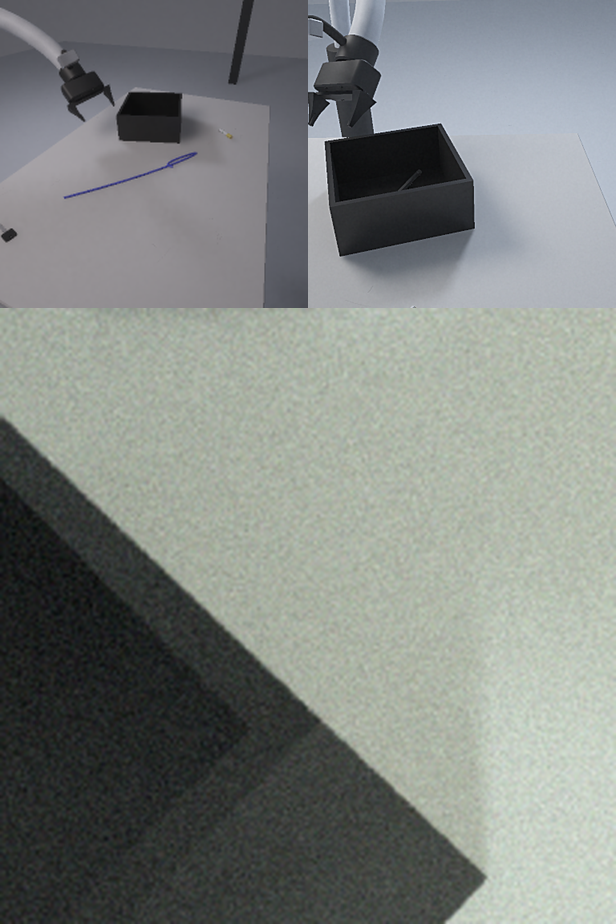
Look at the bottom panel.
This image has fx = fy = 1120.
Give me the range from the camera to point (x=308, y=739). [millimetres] Roughly 145 mm.
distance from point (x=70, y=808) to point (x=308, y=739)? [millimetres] Straight line: 113 mm.
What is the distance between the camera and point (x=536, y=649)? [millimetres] 218 mm.
